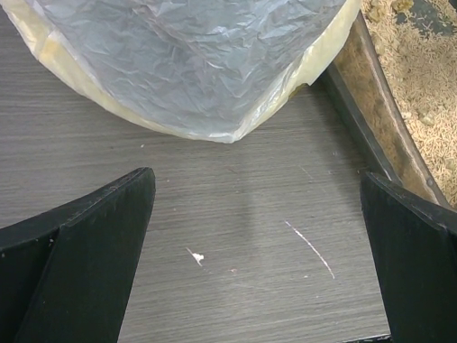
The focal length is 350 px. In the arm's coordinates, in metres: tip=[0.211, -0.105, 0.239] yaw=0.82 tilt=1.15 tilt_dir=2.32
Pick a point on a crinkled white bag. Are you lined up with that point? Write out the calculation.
Crinkled white bag: at (187, 24)
Spot straight below the gripper: (219, 208)
Error right in the image ≈ -0.032 m
Error up in the image ≈ 0.063 m
Image right, in the arm's axes = (cos(yaw), sin(yaw)) = (cos(0.82), sin(0.82)) = (0.682, 0.731)
Image up, in the arm's axes = (-sin(yaw), cos(yaw)) = (-0.731, 0.682)
Move = error right × image right + error up × image up = -0.032 × (0.682, 0.731) + 0.063 × (-0.731, 0.682) = (-0.068, 0.020) m
Goal = tip + move = (0.211, -0.105) + (-0.068, 0.020) = (0.143, -0.085) m
Distance to move = √((-0.068)² + 0.020²) = 0.071 m
Lined up (within 0.02 m)? 0.071 ≥ 0.02, so no
